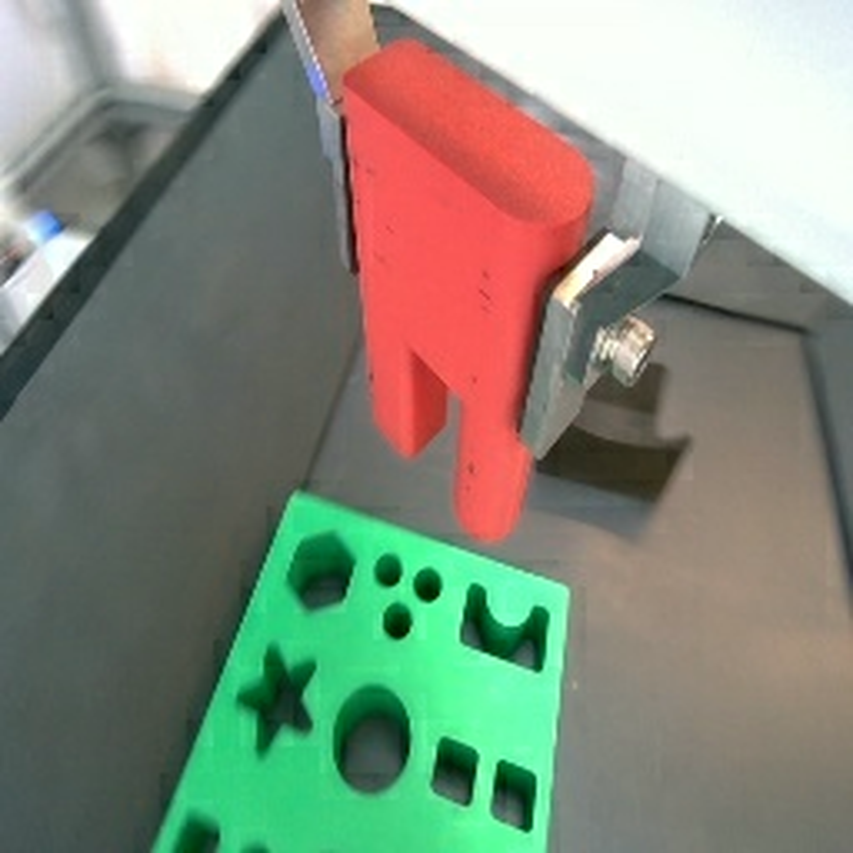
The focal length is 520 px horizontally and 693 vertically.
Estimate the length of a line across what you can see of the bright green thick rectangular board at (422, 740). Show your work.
Real size ≈ 22.8 cm
Edges: (225, 670), (551, 786)
Size in the image = √((551 - 225)² + (786 - 670)²) = 346 px
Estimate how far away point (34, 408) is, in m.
0.337
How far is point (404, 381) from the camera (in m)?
0.176
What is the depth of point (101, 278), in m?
0.385
